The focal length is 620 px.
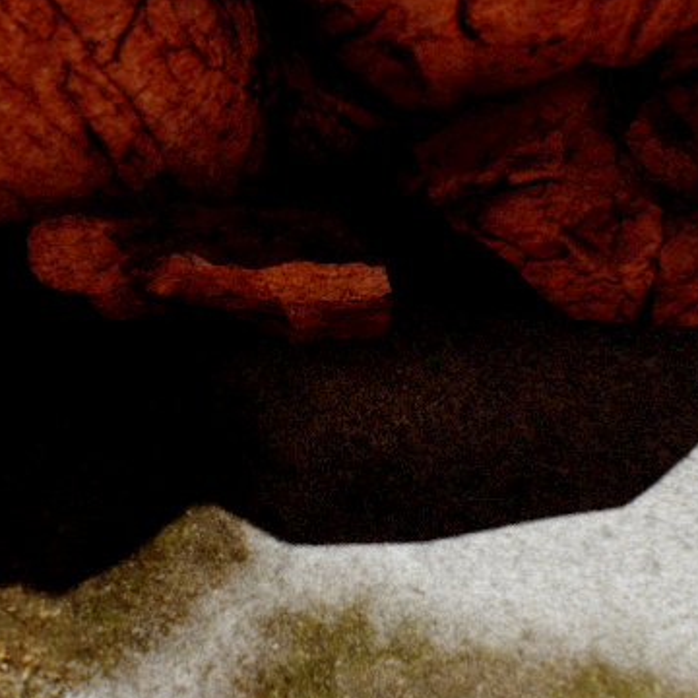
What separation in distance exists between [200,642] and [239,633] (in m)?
0.53

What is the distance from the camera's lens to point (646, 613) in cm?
896

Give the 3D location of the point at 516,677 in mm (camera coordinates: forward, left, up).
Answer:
(8223, -2233, -4433)

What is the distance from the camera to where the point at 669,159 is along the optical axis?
12.9m

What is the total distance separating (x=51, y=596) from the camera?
8.15 m

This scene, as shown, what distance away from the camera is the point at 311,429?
10279mm

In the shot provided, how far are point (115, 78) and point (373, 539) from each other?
31.3 ft

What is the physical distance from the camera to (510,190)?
1301 cm

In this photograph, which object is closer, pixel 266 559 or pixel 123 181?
pixel 266 559

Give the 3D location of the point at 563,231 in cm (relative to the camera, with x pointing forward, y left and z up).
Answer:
(1259, -418, 227)

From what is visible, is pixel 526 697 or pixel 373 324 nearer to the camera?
pixel 526 697

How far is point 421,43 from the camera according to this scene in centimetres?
1490

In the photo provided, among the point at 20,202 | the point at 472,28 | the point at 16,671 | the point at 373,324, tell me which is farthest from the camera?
the point at 472,28

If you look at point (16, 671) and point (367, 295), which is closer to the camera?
point (16, 671)

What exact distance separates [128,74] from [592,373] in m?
10.3

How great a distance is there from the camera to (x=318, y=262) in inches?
371

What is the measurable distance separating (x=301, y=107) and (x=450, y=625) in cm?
1132

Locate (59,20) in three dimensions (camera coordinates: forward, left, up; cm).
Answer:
(1099, 512, 574)

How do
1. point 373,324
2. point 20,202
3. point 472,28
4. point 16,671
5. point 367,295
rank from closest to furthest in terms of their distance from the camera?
point 16,671 < point 367,295 < point 373,324 < point 20,202 < point 472,28

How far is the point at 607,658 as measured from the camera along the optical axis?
8.44m

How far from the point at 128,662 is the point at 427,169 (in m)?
11.0

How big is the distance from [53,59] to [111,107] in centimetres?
121

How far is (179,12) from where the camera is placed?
11.5m
